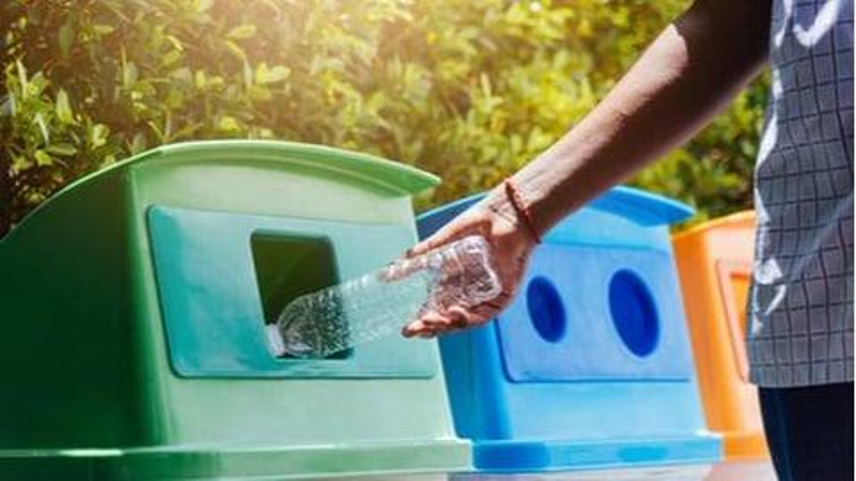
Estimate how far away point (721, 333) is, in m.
3.631
